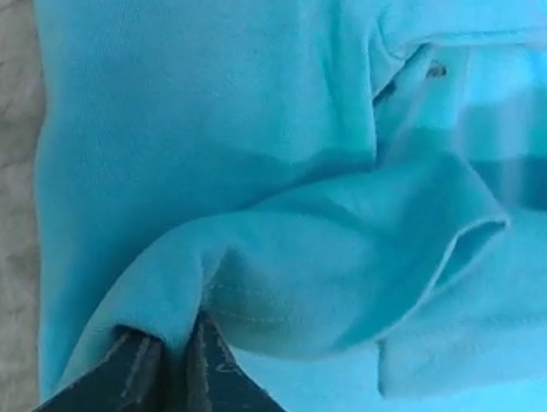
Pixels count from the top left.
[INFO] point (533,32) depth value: 6.9 inches
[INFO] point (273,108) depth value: 6.2 inches
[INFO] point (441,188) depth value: 6.6 inches
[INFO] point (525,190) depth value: 8.8 inches
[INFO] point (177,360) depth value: 4.3 inches
